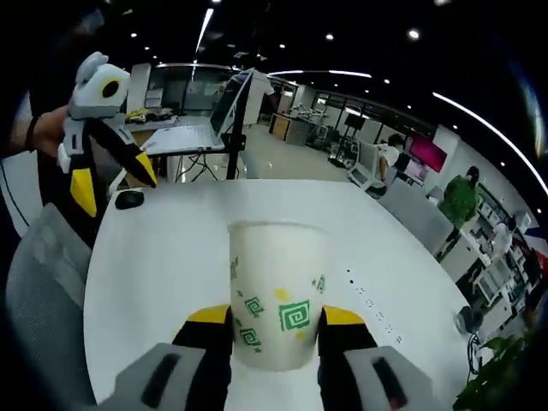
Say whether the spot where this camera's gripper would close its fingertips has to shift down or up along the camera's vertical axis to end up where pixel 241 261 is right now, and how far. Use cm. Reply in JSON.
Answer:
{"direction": "up", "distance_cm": 3.5}

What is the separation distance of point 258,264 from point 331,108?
6116mm

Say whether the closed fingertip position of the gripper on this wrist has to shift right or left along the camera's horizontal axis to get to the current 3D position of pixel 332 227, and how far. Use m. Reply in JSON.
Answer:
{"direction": "right", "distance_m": 0.181}

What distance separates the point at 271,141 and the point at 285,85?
2596 mm

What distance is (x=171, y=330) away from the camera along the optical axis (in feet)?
0.714

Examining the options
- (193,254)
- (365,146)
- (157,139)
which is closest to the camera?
(193,254)

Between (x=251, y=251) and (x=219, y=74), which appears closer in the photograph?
(x=251, y=251)

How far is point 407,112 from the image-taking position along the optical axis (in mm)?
3326

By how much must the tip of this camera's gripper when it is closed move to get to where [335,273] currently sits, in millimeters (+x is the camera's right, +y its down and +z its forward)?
(139, 77, 283)

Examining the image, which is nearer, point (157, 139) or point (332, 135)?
point (157, 139)

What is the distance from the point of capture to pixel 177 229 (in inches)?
15.61

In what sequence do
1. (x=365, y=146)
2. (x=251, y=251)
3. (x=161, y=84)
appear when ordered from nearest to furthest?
(x=251, y=251) → (x=365, y=146) → (x=161, y=84)

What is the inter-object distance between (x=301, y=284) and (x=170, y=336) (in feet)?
0.879

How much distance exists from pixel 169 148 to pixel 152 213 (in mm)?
188

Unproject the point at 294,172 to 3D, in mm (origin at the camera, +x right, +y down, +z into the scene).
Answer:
(333, -784, 2907)

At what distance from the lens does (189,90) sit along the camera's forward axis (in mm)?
3909

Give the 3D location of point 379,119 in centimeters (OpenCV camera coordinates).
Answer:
(314.1, -298.6, 406.8)

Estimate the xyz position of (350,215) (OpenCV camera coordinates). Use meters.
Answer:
(0.306, -0.018, 0.676)

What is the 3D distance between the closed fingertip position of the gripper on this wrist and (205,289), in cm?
23.3

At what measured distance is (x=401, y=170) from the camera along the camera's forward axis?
7.346 feet

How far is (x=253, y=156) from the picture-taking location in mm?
3043

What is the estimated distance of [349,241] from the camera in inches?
21.04

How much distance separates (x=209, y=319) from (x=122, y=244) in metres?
0.385

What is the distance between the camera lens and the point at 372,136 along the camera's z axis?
13.840 ft

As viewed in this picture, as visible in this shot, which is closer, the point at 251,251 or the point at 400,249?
the point at 251,251

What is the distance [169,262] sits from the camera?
0.319 meters

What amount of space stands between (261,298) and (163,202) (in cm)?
50.4
